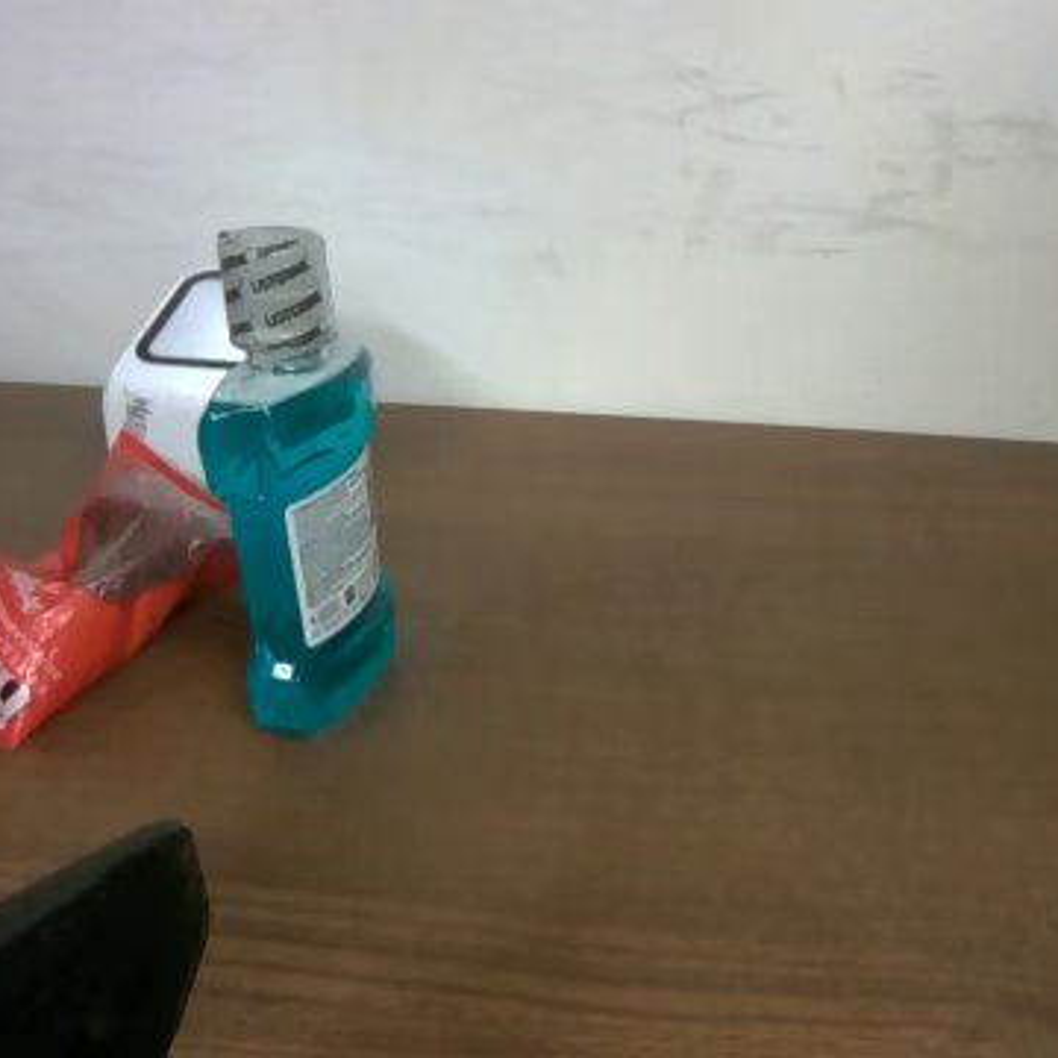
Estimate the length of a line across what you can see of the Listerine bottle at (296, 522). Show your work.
Real span ≈ 17.7 cm
Edges: (267, 227), (317, 730)
Span in pixels = √((317 − 267)² + (730 − 227)²) = 505 px
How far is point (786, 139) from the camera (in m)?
0.551
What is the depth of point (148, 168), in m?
0.569
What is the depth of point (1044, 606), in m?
0.461
